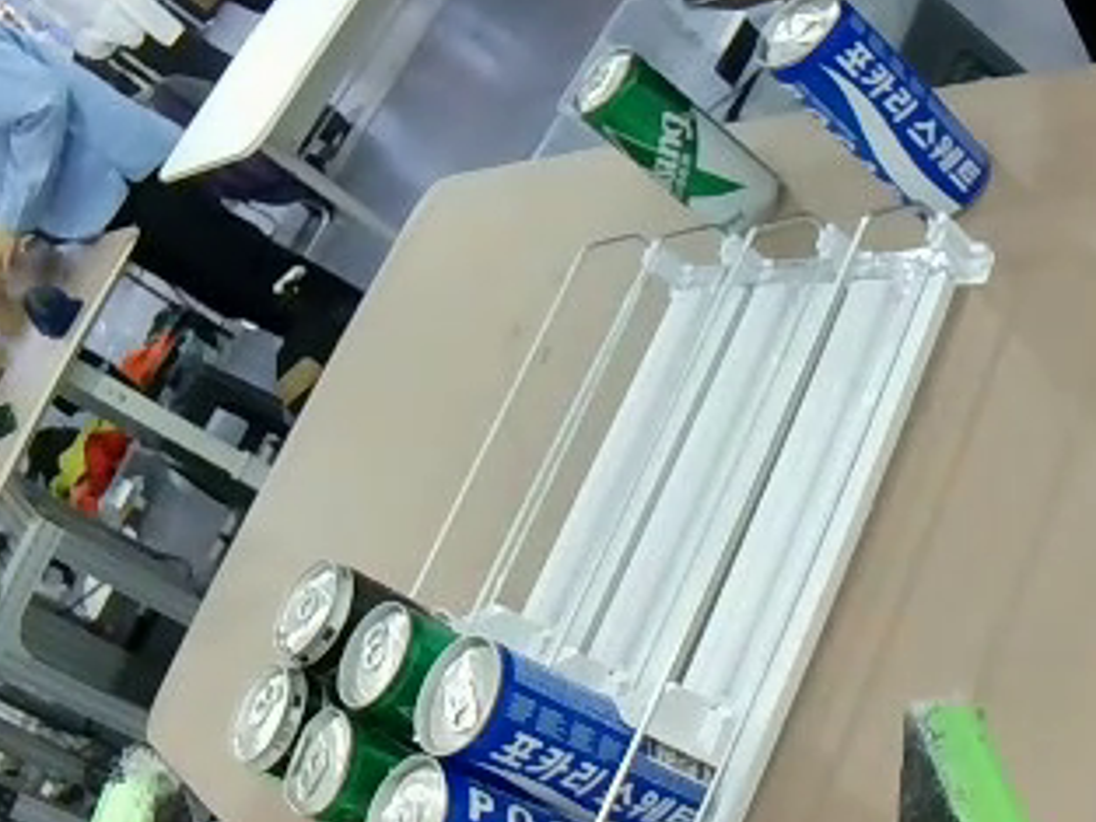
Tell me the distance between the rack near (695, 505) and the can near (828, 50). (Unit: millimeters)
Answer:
242 mm.
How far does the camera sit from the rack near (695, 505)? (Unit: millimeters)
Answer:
665 mm.
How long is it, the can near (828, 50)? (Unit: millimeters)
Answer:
135 mm.
